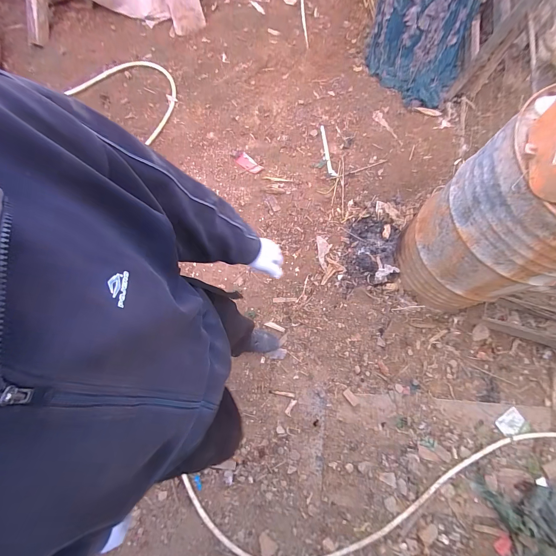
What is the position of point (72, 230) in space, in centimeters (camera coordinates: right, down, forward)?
(-17.4, -4.0, 24.6)

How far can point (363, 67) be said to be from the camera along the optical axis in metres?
1.650

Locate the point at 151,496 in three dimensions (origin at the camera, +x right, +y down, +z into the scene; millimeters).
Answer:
(-535, 926, 1235)

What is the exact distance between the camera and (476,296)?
3.864 ft

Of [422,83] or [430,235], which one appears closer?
[430,235]

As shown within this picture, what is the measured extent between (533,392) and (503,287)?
65.2 cm

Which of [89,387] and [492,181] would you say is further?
[492,181]

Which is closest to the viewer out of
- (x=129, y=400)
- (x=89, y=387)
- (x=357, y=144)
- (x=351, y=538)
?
(x=89, y=387)

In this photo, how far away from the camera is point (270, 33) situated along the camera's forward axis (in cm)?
158.7

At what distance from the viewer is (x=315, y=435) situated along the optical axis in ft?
4.347

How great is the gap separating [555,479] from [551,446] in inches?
5.24

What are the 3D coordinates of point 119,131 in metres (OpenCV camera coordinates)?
(-0.182, -0.168, 0.335)

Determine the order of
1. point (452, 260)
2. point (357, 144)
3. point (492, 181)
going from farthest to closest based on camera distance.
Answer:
point (357, 144), point (452, 260), point (492, 181)

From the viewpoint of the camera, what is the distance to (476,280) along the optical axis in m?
1.076

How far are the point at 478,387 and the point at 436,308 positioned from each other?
39.6 cm

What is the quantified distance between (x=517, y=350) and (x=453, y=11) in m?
1.642

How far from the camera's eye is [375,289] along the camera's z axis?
58.54 inches

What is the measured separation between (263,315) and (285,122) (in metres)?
1.065

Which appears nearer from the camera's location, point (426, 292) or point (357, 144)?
point (426, 292)

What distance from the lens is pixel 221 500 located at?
1251 millimetres

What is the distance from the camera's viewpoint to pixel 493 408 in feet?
4.338

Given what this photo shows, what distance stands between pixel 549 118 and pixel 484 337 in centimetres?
101.7

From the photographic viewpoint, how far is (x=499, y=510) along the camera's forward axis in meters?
1.182
